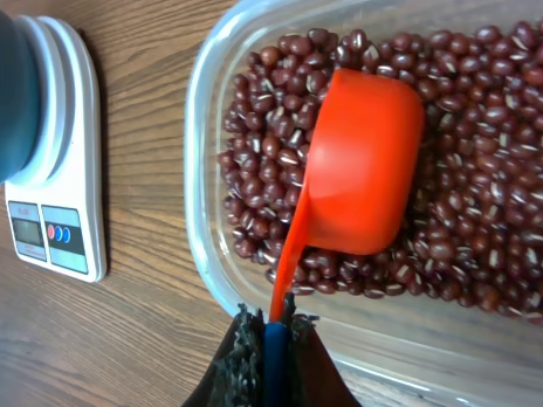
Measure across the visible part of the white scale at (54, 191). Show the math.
Actual size ≈ 21.3 cm
Edge pixels: (47, 18), (57, 271)
Size in the image = √((57 - 47)² + (271 - 18)²) = 253 px
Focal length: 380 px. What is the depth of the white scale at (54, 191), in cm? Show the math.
Distance from the camera = focal length × actual size / size in the image = 380 × 21.3 / 253 = 32.0 cm
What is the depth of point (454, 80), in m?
0.13
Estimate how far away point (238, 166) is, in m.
0.14
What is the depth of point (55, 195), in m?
0.32
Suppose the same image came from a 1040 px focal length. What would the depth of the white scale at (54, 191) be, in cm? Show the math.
Distance from the camera = focal length × actual size / size in the image = 1040 × 21.3 / 253 = 87.6 cm
